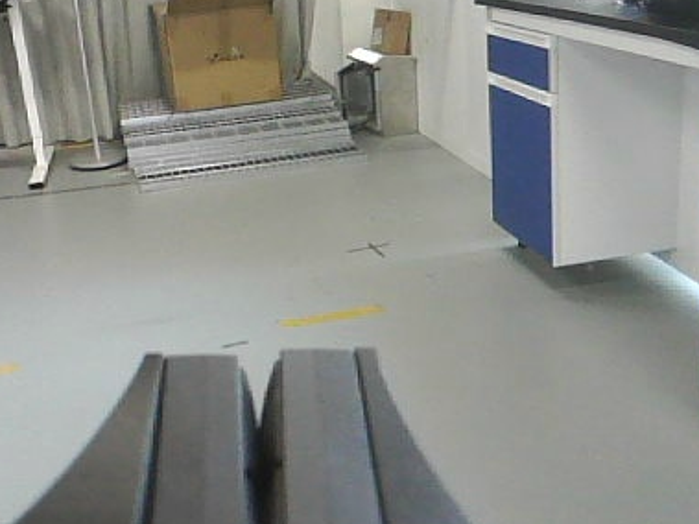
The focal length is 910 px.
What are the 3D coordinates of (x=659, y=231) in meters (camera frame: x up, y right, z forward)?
(0.083, 0.792, 2.451)

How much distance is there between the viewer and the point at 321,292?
2.574 meters

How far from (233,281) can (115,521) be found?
2.617 m

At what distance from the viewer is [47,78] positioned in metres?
4.292

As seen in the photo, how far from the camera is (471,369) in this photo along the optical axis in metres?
2.122

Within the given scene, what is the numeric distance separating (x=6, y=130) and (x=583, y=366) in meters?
3.217

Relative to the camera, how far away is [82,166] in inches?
156.75

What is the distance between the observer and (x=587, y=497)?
1687mm

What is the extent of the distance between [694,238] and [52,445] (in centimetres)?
163.2

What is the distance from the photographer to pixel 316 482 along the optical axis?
91mm

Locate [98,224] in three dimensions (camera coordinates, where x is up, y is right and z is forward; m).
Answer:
(0.134, -0.908, 3.237)

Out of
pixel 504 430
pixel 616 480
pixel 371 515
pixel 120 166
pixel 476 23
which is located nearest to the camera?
pixel 371 515

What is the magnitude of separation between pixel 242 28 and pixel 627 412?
2.593 m

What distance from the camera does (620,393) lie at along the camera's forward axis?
1.999m

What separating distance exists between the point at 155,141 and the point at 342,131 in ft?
2.650

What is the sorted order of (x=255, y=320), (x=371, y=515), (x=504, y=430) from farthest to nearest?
1. (x=255, y=320)
2. (x=504, y=430)
3. (x=371, y=515)

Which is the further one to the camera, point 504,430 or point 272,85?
point 272,85

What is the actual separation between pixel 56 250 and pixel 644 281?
72.00 inches

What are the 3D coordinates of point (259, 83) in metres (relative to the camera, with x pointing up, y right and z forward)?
(0.800, -0.402, 4.026)

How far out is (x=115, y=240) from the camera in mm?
3076

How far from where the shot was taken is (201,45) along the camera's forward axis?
153.04 inches

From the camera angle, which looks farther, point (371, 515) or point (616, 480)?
point (616, 480)

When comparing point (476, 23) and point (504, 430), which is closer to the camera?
point (504, 430)
